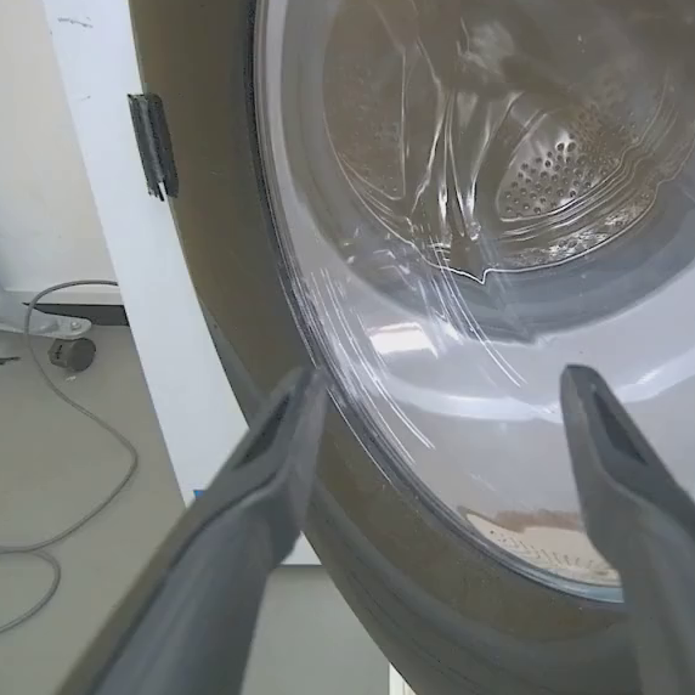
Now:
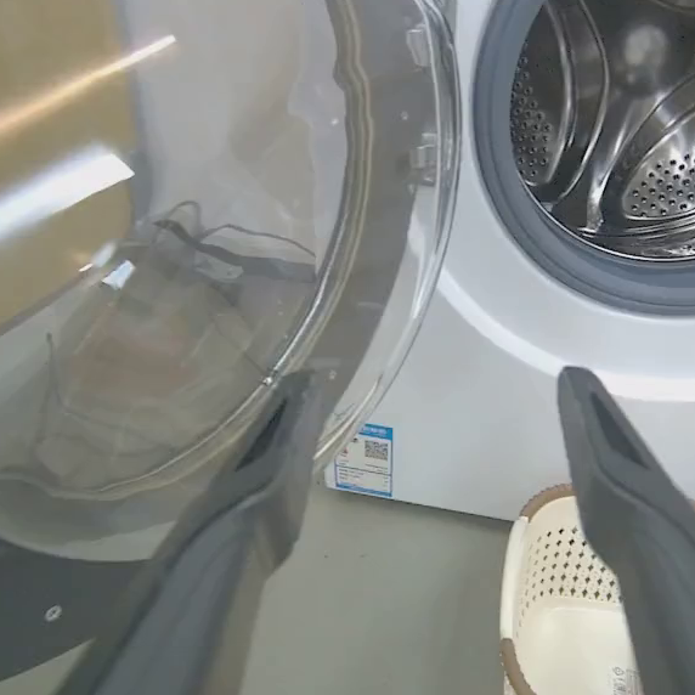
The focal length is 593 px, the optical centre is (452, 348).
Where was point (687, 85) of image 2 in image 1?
[538, 80]
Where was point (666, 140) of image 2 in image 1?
[528, 137]
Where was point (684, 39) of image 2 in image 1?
[526, 32]
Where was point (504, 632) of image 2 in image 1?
out of view
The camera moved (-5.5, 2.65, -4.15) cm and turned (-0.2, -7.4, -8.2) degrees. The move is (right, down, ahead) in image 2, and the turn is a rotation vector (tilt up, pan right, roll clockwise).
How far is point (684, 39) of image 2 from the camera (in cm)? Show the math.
Same point in image 1: (526, 32)
Lens distortion: too large to triangulate
Depth by eye ≈ 71.9 cm
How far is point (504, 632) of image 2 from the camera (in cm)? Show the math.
Same point in image 1: out of view, so can't triangulate
Depth by eye ≈ 42.3 cm
